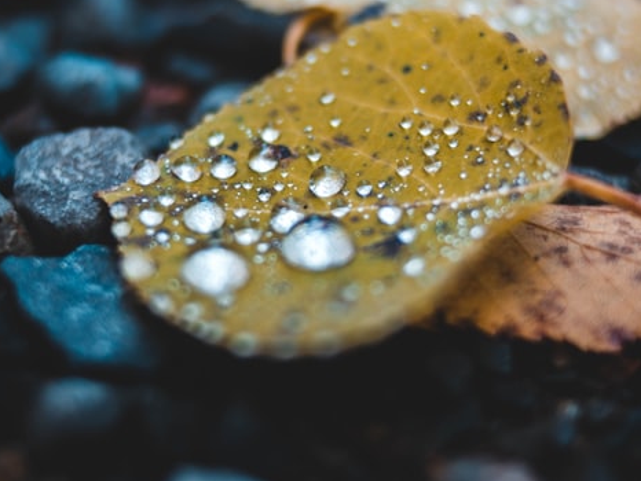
Query: Tell me how far into the scene the yellow leaf fragment located at (347,188) sits, measured from the camera. Answer in cm. Answer in JSON.
Result: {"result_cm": 9}
Query: In this picture, how far from the camera is point (198,230)? Answer in cm. Answer in JSON.
Result: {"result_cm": 9}
Query: What is the distance between the camera and point (323,316)? Answer in cm. Answer in JSON.
Result: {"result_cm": 8}
Query: From where this photo was taken, how far away is point (348,216)? Answer in cm. Answer in JSON.
Result: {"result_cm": 9}
Query: Give me the depth of point (392,440). Answer in cm. Answer in JSON.
Result: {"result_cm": 9}
